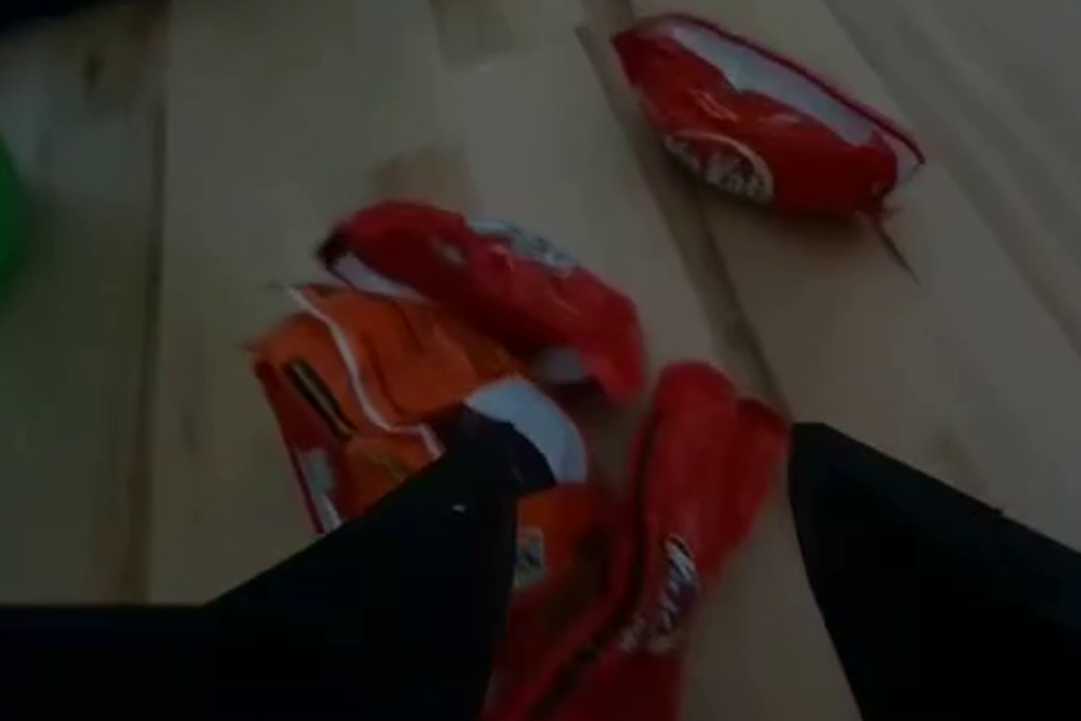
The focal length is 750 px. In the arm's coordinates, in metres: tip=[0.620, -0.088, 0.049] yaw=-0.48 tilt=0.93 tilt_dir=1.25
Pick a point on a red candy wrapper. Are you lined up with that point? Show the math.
Red candy wrapper: at (772, 135)
Going straight down, the gripper lands at: (679, 509)
Gap right in the image ≈ 0.026 m
Gap up in the image ≈ 0.086 m
Image right, in the arm's axes = (cos(yaw), sin(yaw)) = (cos(-0.48), sin(-0.48)) = (0.887, -0.462)
Image up, in the arm's axes = (-sin(yaw), cos(yaw)) = (0.462, 0.887)
Move = gap right · image right + gap up · image up = 0.026 · (0.887, -0.462) + 0.086 · (0.462, 0.887) = (0.063, 0.064) m
Target = tip + move = (0.620, -0.088) + (0.063, 0.064) = (0.683, -0.024) m
Length of the move = √(0.063² + 0.064²) = 0.090 m
Lined up (within 0.02 m)? 0.090 ≥ 0.02, so no
